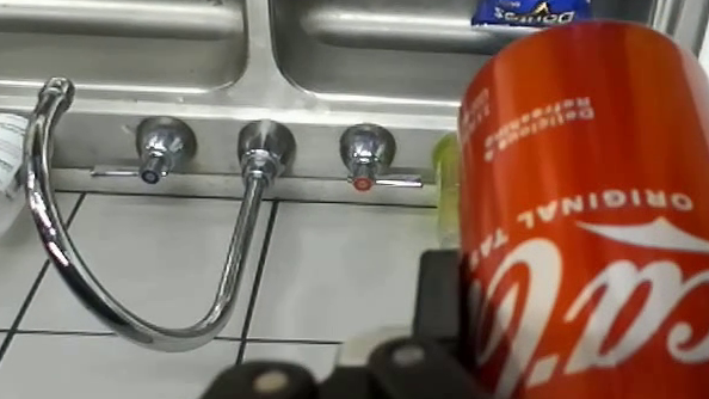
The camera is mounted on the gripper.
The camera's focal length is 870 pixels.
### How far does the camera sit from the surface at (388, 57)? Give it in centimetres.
93.2 centimetres

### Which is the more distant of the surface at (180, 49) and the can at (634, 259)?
The surface at (180, 49)

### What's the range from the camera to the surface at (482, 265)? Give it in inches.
6.0 inches

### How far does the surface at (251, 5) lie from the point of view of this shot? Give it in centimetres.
81.8 centimetres

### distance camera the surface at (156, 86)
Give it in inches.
35.1 inches

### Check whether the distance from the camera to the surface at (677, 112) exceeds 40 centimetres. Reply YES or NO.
NO

